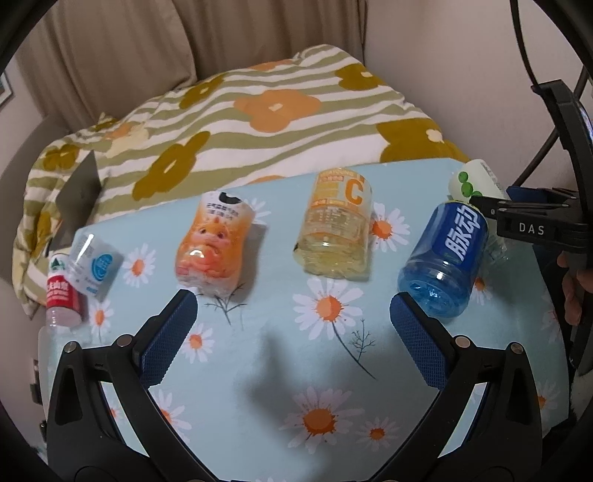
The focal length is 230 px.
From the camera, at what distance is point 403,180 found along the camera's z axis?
254 mm

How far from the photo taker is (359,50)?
998mm

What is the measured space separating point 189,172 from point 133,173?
1.058ft

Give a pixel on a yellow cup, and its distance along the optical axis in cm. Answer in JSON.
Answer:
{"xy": [339, 223], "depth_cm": 16.6}

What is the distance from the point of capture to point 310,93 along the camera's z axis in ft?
2.379

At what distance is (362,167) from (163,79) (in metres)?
1.323

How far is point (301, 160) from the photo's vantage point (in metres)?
0.438

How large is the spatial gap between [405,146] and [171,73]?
4.190ft

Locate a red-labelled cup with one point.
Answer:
[61,297]

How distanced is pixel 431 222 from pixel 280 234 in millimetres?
147

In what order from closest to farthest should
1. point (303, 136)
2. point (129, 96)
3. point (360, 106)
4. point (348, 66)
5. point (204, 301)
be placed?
point (204, 301)
point (303, 136)
point (360, 106)
point (348, 66)
point (129, 96)

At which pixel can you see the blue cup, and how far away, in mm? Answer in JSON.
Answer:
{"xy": [447, 260], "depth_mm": 136}

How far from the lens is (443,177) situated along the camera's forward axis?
0.824ft

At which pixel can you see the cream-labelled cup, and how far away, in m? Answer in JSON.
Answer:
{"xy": [473, 182], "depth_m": 0.179}

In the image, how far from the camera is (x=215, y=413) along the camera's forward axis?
142 mm

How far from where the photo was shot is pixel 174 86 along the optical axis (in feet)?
3.299

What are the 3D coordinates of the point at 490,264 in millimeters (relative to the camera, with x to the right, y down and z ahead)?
(215, 41, 181)

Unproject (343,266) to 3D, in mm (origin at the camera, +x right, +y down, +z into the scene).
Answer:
(38, 31, 176)

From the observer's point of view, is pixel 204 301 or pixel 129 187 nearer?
pixel 204 301

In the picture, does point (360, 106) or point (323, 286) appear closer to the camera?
point (323, 286)

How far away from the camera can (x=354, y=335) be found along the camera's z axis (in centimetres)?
17.2

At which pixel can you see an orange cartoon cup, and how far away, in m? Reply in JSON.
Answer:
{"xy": [213, 247], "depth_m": 0.170}

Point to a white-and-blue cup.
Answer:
(95, 265)
